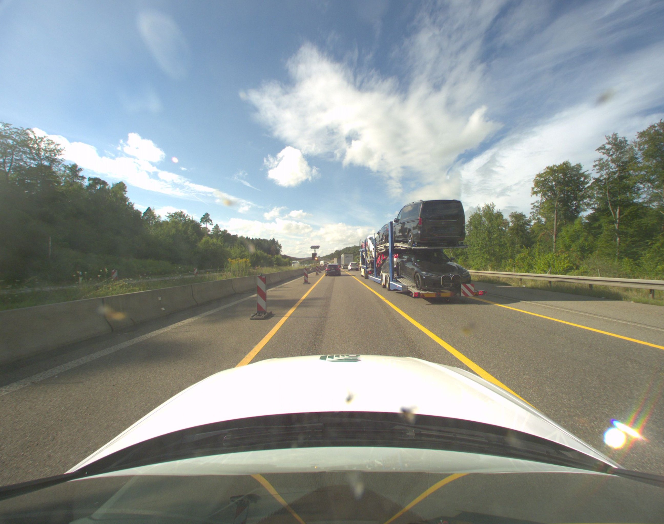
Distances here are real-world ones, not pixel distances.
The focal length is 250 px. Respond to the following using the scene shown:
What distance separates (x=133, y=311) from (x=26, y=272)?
2671cm

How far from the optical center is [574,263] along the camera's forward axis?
23.6 m

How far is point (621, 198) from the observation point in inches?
1917

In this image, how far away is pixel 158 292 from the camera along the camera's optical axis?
25.1ft

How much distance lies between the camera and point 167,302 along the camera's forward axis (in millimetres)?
7956

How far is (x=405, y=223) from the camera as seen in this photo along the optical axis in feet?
38.7

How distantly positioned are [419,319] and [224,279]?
9.74 m

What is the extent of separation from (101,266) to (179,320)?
108 feet

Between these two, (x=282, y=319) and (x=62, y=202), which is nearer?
(x=282, y=319)

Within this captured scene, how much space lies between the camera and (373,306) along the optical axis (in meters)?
8.43

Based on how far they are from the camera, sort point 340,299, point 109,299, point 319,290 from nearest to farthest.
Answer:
point 109,299 < point 340,299 < point 319,290

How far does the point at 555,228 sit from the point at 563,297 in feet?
231

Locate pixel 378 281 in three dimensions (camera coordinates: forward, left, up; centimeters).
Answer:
(1602, -272, -134)

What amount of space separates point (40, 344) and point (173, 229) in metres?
83.8

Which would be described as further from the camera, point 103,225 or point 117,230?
point 117,230

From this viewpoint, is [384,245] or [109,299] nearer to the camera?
[109,299]

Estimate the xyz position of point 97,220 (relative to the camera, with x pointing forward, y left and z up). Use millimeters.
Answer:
(47433, 45594, 7583)

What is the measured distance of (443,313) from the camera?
718cm

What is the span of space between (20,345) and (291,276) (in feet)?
80.2

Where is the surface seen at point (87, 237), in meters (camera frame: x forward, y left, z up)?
(41.01, 41.09, 3.69)

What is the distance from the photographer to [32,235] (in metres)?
23.9

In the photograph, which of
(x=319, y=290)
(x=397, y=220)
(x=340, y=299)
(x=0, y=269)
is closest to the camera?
(x=340, y=299)

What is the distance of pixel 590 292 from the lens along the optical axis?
32.0 feet
